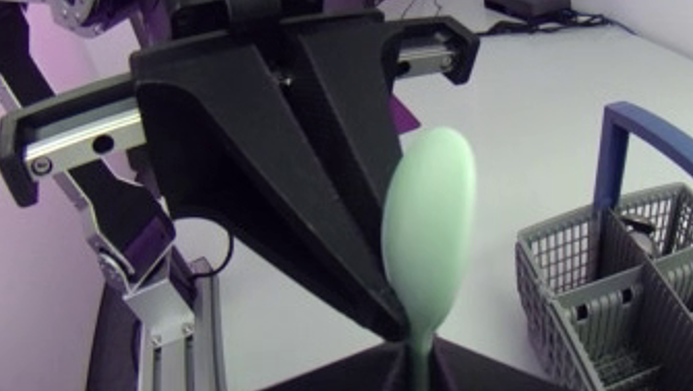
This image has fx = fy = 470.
### The spot at pixel x=530, y=253 and the spot at pixel x=232, y=131: which is further from the camera? Return JSON.
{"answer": "spot at pixel x=530, y=253"}

### Give the depth of the spot at pixel x=199, y=183 relative to the camera. Report lengths in centimetres. Return JSON.
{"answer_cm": 12.6}

### please estimate depth for the spot at pixel x=203, y=307
Report lengths in centimetres. Return JSON.
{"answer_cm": 47.7}

### What's the camera's distance to the spot at pixel x=454, y=174 (centimetres)? Return JSON.
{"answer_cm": 8.5}

### Let me know the depth of the spot at pixel x=251, y=96. Report lengths in centimetres. Return JSON.
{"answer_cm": 10.4}

### Please tell me the depth of the spot at pixel x=240, y=9 as seen from the camera. Report lengths in centimetres. Return JSON.
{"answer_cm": 12.3}

